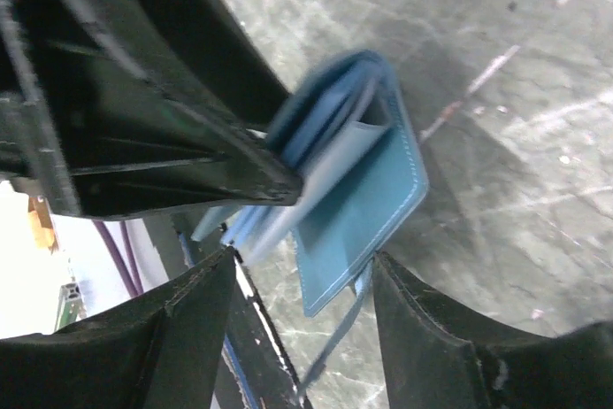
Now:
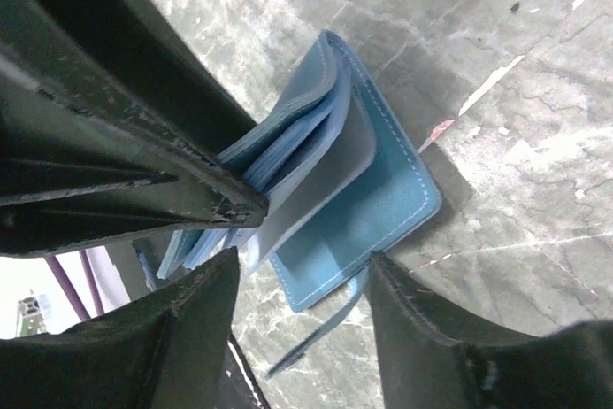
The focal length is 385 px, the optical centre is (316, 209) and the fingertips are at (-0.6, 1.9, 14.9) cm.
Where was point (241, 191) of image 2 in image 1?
[283, 172]
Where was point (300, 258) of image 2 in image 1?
[315, 239]
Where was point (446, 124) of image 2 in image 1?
[454, 105]
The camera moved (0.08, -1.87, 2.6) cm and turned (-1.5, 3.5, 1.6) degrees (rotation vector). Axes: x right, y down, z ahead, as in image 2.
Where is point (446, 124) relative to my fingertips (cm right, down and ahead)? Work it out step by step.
Match in image 1: (454, 105)
Lens distortion: small
Without the rotation = (454, 105) rotated by (1.5, -3.5, -1.6) degrees = (426, 93)
Disparity in y = 93 - 124 = -31 px
Pixels from centre = 93 - 209 = -116 px
Depth = (focal length * move down - pixels from centre * move ahead) / disparity = (385 * (-1.87) - (-116) * 2.6) / (-31) = (-719.95 - (-301.6)) / (-31) = -418.35 / (-31) = 13.5 cm
Right of the camera = (x - centre x) * depth / focal length = (446 - 316) * 13.5 / 385 = 4.6 cm
Down from the camera = (y - centre y) * depth / focal length = (124 - 209) * 13.5 / 385 = -3.0 cm
From the fingertips = (right, down, depth) - fingertips = (4.6, -3.0, 13.5) - (-0.6, 1.9, 14.9) = (5.2, -4.9, -1.4) cm
Between the fingers? no
